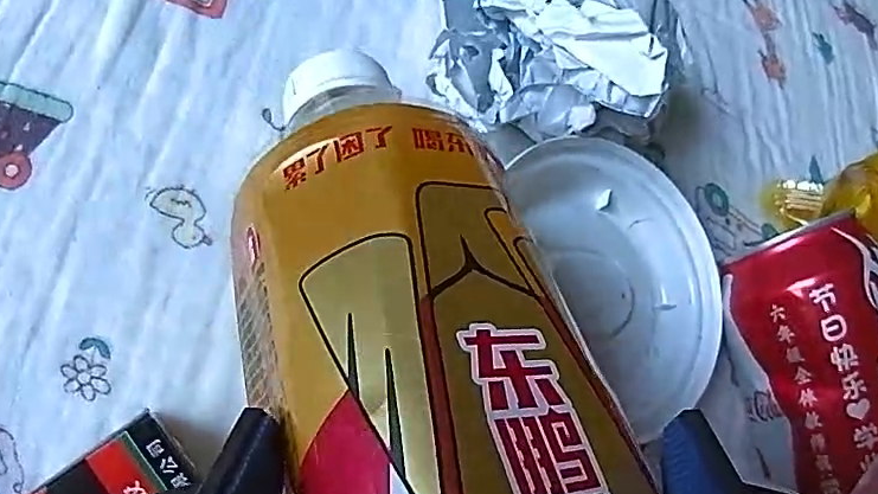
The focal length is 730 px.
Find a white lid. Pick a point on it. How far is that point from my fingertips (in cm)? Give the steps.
Where the fingertips would meet: at (474, 424), depth ≈ 13.1 cm
White lid: at (622, 247), depth ≈ 24.8 cm
Ahead = object depth - fingertip depth = 24.8 - 13.1 = 11.7 cm
Right of the fingertips ≈ 5.1 cm
Down from the fingertips ≈ -3.0 cm
Straight-line distance = √(ahead² + right² + down²) = √(11.7² + 5.1² + (-3.0)²) = 13.1 cm
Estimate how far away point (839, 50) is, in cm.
36.5
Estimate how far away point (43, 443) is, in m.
0.15
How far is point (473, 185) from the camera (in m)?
0.14
